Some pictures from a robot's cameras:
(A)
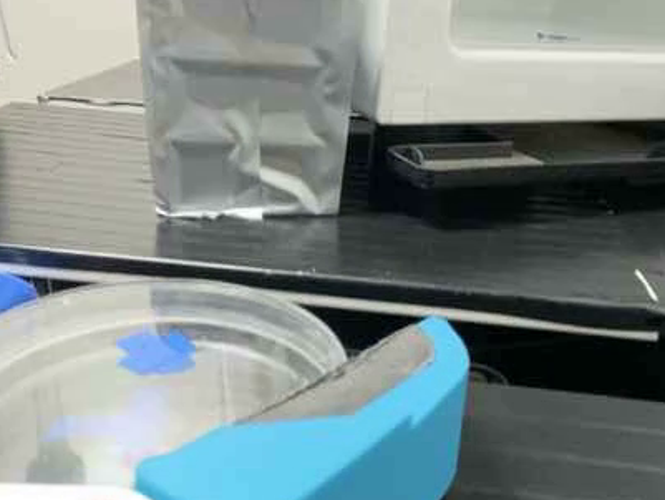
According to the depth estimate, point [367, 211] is 36cm from the camera.
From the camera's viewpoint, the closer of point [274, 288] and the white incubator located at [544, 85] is point [274, 288].
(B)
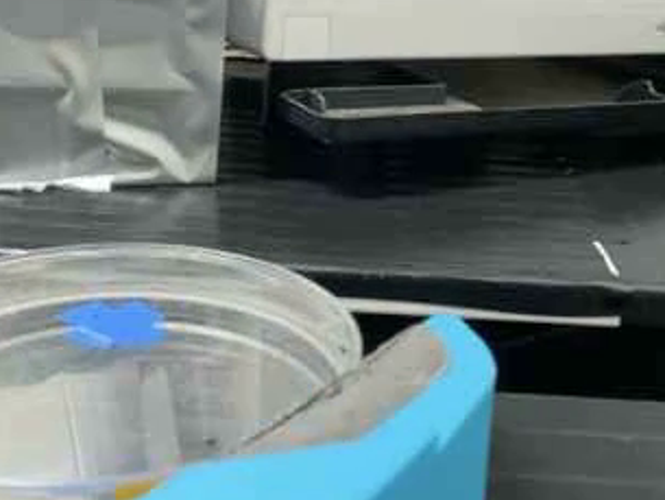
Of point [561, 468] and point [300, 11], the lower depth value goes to point [561, 468].
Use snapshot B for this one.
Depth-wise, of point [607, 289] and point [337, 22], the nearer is point [607, 289].
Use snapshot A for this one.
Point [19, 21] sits 105cm from the camera.
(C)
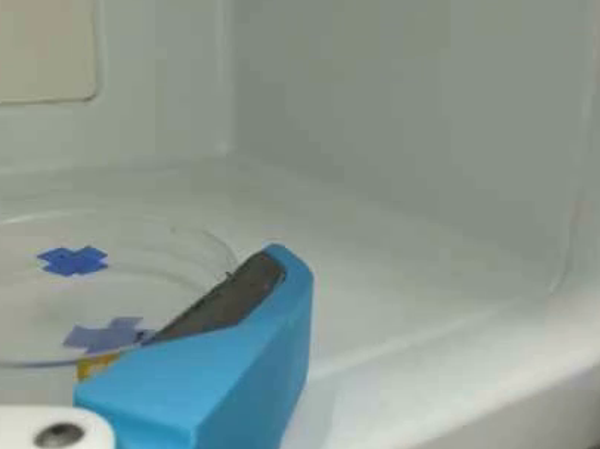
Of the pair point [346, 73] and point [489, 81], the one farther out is point [346, 73].
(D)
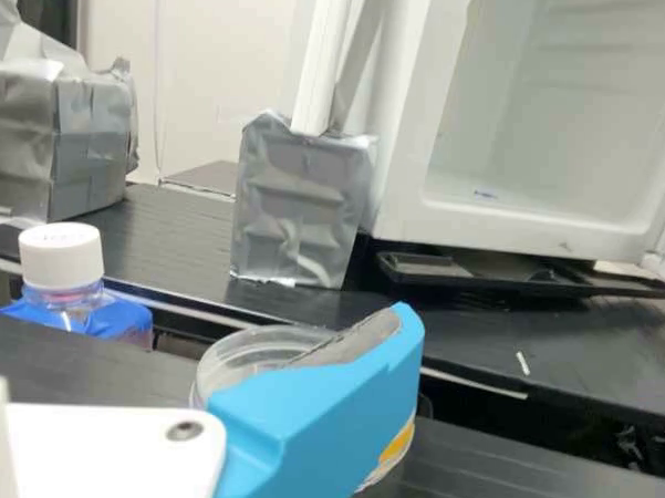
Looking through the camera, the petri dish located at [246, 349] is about 22cm away.
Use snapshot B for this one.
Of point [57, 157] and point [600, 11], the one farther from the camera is point [600, 11].
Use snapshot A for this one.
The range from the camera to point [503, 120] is 37cm.
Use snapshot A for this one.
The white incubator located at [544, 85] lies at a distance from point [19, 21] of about 91cm.
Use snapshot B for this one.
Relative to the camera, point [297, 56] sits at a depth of 35cm.
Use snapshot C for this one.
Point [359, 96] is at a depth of 30cm.
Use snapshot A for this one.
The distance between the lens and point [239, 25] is 31cm.
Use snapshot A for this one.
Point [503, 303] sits 27cm from the camera.
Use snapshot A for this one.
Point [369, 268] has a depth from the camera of 29cm.
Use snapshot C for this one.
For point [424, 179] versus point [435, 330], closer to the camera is point [435, 330].
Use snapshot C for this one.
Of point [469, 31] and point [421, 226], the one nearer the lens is point [469, 31].
